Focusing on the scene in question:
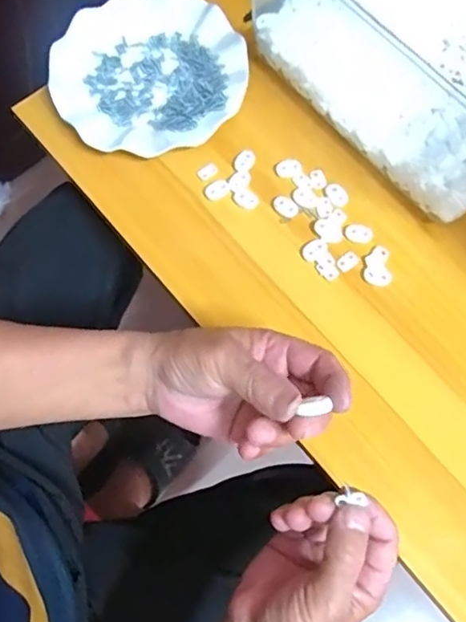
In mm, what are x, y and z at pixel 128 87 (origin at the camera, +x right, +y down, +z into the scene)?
(-103, -215, 543)

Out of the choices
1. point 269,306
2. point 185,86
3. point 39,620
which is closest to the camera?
point 39,620

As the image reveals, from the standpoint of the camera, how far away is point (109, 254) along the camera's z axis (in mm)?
595

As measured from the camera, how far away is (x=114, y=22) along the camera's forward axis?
0.55 metres

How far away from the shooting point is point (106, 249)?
0.59 m

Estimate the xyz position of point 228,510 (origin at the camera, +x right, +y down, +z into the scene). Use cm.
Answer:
(-0.6, 18.1, 49.1)

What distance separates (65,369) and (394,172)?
32.5cm

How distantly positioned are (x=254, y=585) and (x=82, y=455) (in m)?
0.48

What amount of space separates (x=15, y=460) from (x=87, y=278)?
0.21 metres

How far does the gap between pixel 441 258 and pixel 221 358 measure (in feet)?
0.86

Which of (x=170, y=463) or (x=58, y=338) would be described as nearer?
(x=58, y=338)

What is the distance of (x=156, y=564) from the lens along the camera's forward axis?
1.529 ft

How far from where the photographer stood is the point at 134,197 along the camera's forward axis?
0.51 meters

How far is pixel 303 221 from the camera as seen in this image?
1.671 feet

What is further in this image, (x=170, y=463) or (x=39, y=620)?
(x=170, y=463)

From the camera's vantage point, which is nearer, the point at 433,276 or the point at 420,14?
the point at 433,276

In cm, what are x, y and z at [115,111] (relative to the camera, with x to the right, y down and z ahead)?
(-11.4, -18.9, 53.3)

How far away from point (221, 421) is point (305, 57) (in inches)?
13.82

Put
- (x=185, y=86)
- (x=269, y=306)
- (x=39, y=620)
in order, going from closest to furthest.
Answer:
(x=39, y=620), (x=269, y=306), (x=185, y=86)

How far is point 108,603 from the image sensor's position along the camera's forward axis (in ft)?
1.46

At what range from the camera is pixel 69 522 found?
47.8 centimetres

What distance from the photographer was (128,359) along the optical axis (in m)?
0.37

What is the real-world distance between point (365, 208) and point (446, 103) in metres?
0.13
